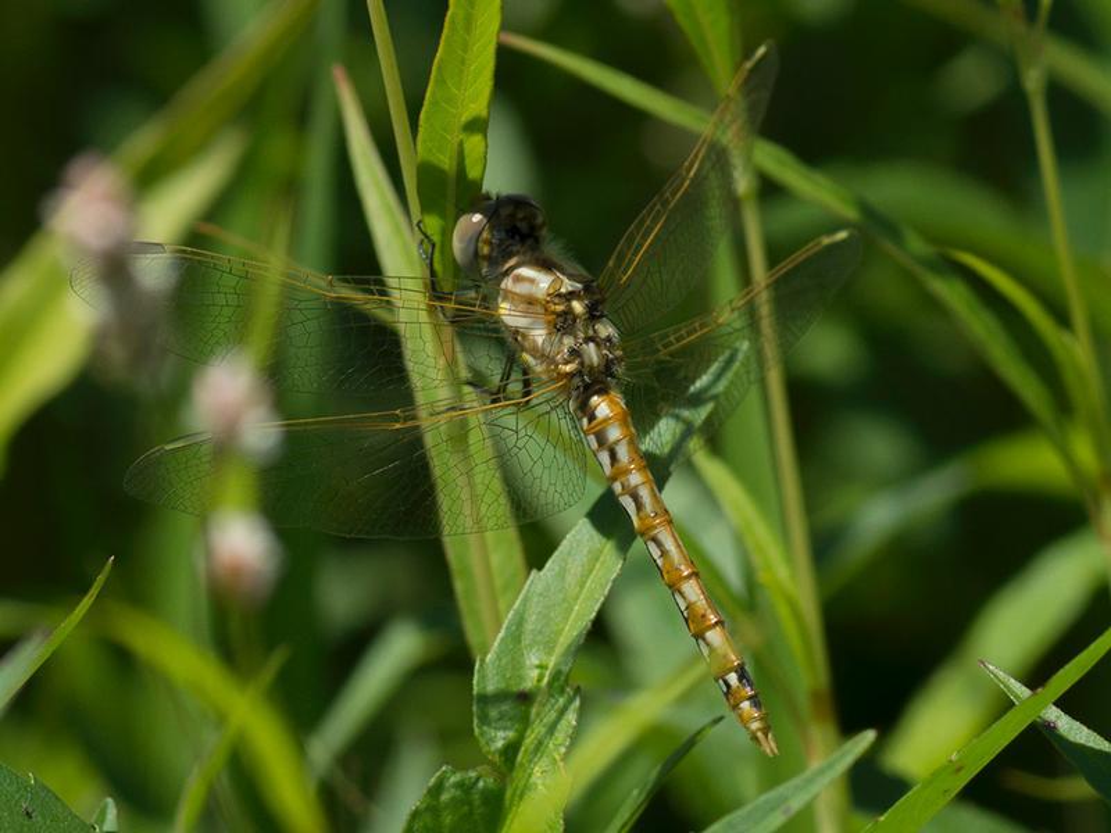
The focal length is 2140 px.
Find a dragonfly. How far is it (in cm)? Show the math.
Location: (506, 374)
Edge pixels: (128, 474), (845, 279)
Apparent size = √((845 - 128)² + (474 - 279)²) = 743 px
Actual size ≈ 5.0 cm
Depth = focal length · actual size / apparent size = 2140 · 5.0 / 743 = 14.4 cm
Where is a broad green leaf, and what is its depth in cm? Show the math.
Location: (399, 253)
Edge pixels: (340, 70), (486, 649)
Apparent size = √((486 - 340)² + (649 - 70)²) = 597 px
Actual size ≈ 3.6 cm
Depth = focal length · actual size / apparent size = 2140 · 3.6 / 597 = 12.9 cm
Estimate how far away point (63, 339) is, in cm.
18.6
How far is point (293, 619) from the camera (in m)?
0.18
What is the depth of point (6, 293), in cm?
18.7
